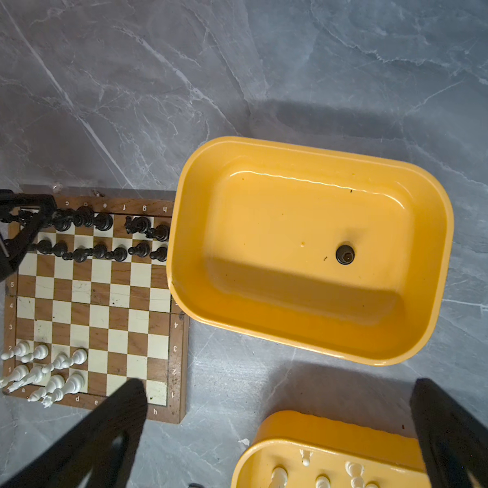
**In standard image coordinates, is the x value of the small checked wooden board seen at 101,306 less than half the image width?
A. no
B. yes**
B

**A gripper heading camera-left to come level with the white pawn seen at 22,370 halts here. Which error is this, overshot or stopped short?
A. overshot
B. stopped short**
B

